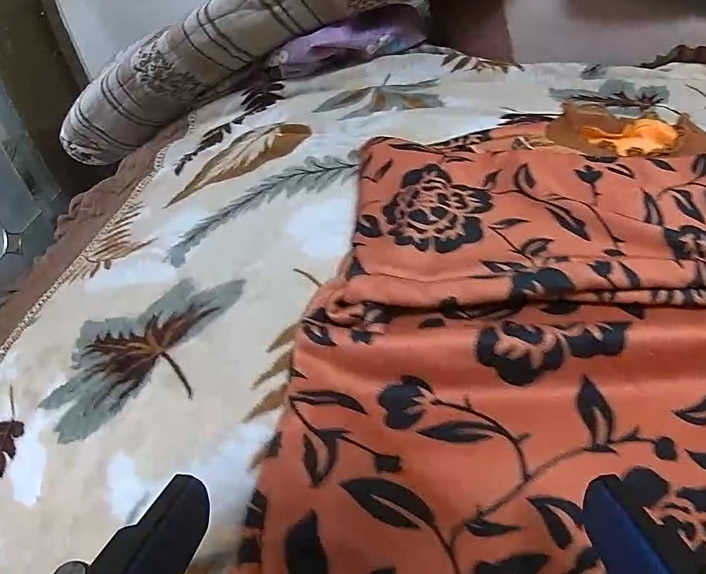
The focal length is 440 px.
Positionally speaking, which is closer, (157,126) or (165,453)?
(165,453)

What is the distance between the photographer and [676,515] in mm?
108

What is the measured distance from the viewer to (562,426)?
14.9 cm

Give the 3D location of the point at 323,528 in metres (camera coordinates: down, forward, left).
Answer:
(0.080, 0.132, 0.011)

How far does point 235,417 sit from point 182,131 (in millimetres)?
564

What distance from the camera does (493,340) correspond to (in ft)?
0.568

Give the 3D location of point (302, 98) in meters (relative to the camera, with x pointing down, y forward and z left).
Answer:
(-0.261, 0.570, 0.072)

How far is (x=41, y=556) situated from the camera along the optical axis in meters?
0.163

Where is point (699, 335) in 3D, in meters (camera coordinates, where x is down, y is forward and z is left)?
(0.015, 0.141, -0.142)

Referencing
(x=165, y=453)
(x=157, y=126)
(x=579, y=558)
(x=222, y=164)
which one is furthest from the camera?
(x=157, y=126)

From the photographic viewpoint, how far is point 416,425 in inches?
6.60

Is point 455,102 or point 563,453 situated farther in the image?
point 455,102

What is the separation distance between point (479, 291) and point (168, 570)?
0.174 m

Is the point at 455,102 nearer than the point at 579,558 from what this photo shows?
No

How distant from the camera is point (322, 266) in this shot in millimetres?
281

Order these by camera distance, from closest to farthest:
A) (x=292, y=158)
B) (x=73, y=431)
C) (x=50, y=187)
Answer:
(x=73, y=431), (x=292, y=158), (x=50, y=187)

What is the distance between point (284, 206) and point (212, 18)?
1.101 feet

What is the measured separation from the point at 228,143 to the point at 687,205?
49.5cm

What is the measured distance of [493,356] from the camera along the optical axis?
6.75 inches

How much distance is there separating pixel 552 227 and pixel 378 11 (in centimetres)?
46.9

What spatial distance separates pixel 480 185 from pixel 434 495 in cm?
21.3

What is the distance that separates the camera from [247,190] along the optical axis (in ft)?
1.342

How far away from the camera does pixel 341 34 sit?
522 mm
